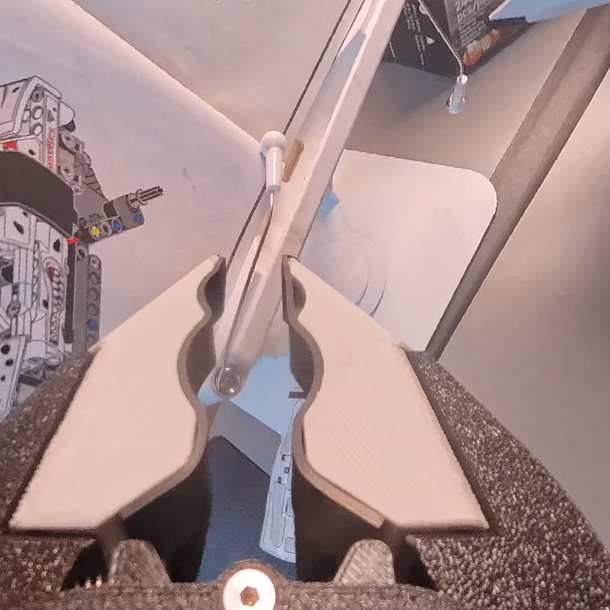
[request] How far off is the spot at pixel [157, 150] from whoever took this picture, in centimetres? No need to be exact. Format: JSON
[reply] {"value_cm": 15}
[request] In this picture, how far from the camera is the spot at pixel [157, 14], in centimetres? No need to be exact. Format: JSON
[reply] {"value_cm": 15}
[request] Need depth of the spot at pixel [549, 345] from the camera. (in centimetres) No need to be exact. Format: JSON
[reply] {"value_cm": 28}
